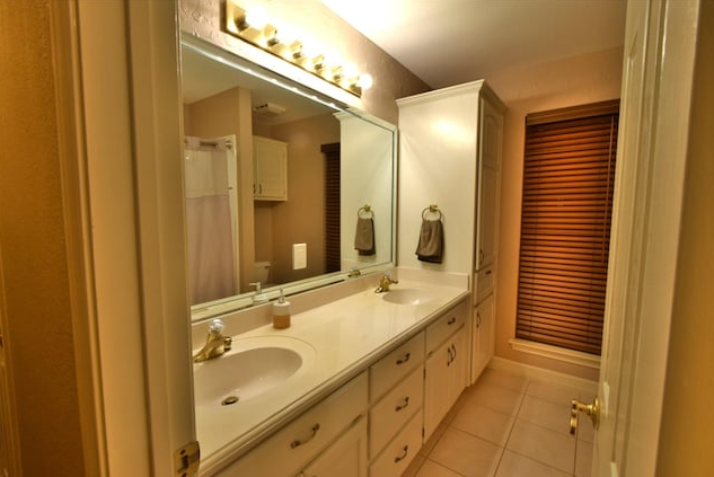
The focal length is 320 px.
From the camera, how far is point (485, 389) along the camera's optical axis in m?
2.37

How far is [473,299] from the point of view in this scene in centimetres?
207

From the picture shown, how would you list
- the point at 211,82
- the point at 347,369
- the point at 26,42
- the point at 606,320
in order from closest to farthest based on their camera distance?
the point at 26,42, the point at 606,320, the point at 347,369, the point at 211,82

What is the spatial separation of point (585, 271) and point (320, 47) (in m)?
2.23

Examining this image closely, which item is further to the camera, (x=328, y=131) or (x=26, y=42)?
(x=328, y=131)

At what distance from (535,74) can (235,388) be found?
8.88 ft

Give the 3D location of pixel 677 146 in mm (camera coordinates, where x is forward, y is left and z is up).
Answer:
(263, -266, 77)

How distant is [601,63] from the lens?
6.88 ft

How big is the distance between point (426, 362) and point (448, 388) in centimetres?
43

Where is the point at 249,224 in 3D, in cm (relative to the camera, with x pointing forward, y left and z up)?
(145, 49, 6)

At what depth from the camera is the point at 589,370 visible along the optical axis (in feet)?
7.41

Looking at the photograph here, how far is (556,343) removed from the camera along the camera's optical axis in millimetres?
2377

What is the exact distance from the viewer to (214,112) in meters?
1.27

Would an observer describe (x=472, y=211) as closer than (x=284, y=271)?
No

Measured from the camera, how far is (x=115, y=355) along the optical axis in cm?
39

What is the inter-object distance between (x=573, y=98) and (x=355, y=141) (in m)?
1.55

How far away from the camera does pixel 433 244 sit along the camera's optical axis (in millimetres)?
2116

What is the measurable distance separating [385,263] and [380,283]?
212 millimetres

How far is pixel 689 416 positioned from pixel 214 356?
45.1 inches

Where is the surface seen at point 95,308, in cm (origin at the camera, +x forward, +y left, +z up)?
(38, 31, -8)

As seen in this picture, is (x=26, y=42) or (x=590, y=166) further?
(x=590, y=166)

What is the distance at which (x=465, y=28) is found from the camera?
6.06ft

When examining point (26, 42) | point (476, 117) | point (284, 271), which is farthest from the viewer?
point (476, 117)
